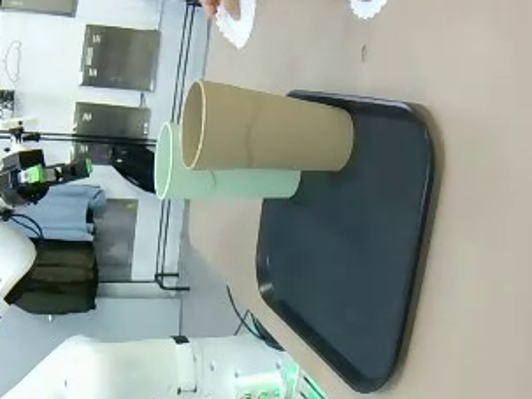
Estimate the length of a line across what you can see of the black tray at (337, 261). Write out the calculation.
Actual span ≈ 26.2 cm
Edges: (319, 353), (367, 99)
Span in the image = √((367 - 319)² + (353 - 99)²) = 258 px
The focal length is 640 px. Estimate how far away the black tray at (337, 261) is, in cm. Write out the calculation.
Distance = focal length × actual span / span in the image = 640 × 26.2 / 258 = 65.0 cm
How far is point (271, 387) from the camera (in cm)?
108.2
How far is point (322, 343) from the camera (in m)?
0.664
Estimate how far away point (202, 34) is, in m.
4.188
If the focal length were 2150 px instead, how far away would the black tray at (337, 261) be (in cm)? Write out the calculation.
Distance = focal length × actual span / span in the image = 2150 × 26.2 / 258 = 218.3 cm
